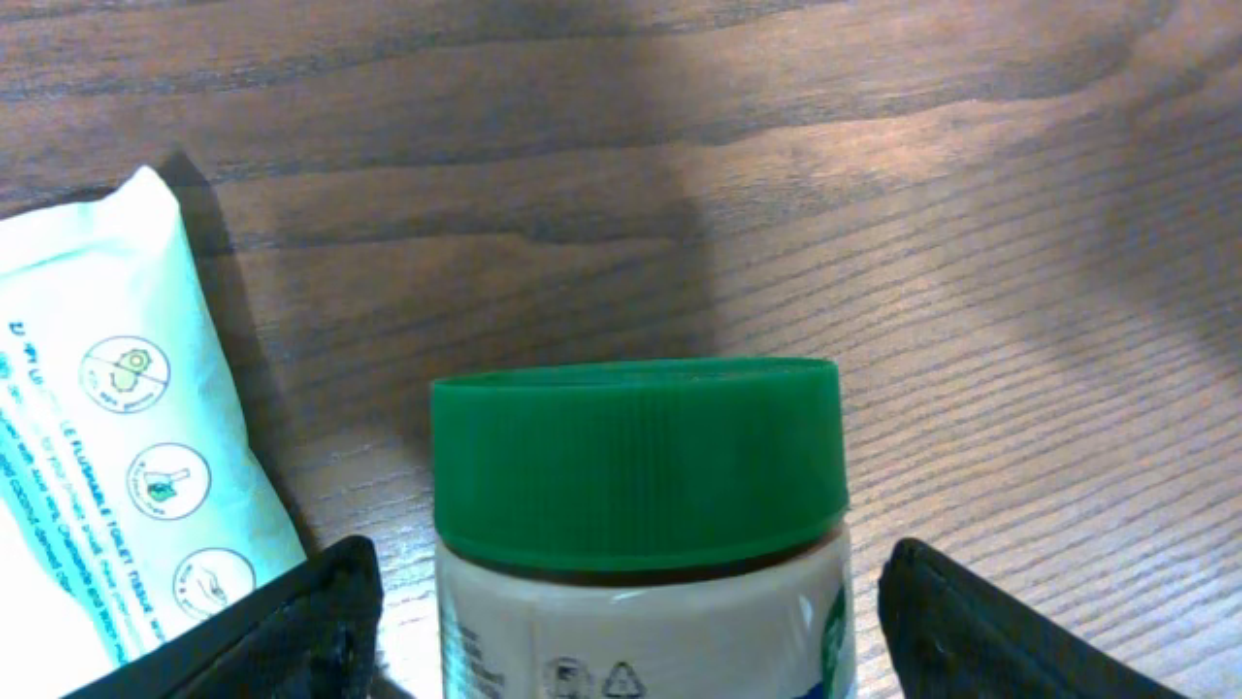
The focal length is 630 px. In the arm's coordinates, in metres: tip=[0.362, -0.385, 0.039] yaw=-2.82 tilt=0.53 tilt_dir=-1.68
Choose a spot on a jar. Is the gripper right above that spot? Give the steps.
Jar: at (645, 501)
Spot straight below the gripper: (619, 573)
Error right in the picture ~ -0.003 m
Error up in the picture ~ 0.016 m
Picture right, in the arm's axes = (cos(yaw), sin(yaw)) = (cos(-2.82), sin(-2.82)) = (-0.949, -0.316)
Picture up, in the arm's axes = (-sin(yaw), cos(yaw)) = (0.316, -0.949)
Move = error right * picture right + error up * picture up = -0.003 * (-0.949, -0.316) + 0.016 * (0.316, -0.949) = (0.008, -0.014) m
Target = tip + move = (0.362, -0.385) + (0.008, -0.014) = (0.370, -0.399) m
Length of the move = sqrt(0.008**2 + (-0.014)**2) = 0.016 m
Lined up (within 0.02 m)? 0.016 < 0.02, so yes
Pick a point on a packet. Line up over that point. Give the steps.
Packet: at (144, 517)
Spot straight below the gripper: (619, 573)
Error right in the picture ~ -0.074 m
Error up in the picture ~ 0.006 m
Picture right, in the arm's axes = (cos(yaw), sin(yaw)) = (cos(-2.82), sin(-2.82)) = (-0.949, -0.316)
Picture up, in the arm's axes = (-sin(yaw), cos(yaw)) = (0.316, -0.949)
Move = error right * picture right + error up * picture up = -0.074 * (-0.949, -0.316) + 0.006 * (0.316, -0.949) = (0.072, 0.018) m
Target = tip + move = (0.362, -0.385) + (0.072, 0.018) = (0.434, -0.367) m
Length of the move = sqrt(0.072**2 + 0.018**2) = 0.074 m
Lined up before the move (within 0.02 m)? 0.074 >= 0.02, so no
